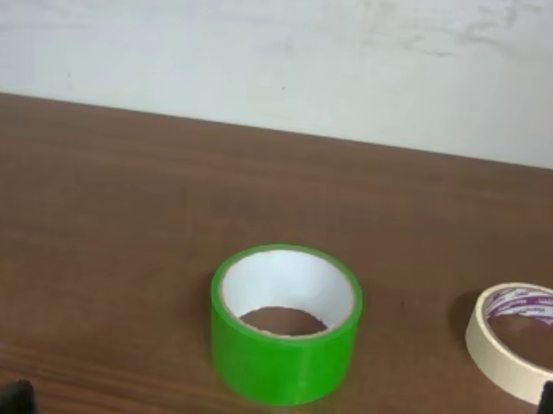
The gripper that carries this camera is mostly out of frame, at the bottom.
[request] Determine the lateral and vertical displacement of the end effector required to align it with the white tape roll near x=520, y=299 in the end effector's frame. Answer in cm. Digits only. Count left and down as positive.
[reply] [-16, 14]
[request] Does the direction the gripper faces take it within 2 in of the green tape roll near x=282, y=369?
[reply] no
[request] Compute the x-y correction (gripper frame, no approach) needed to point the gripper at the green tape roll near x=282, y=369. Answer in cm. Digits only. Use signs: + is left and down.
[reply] [1, 12]
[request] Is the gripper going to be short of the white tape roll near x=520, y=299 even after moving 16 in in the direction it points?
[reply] no
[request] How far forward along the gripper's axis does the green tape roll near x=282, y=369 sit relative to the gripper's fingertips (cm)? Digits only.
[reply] 15
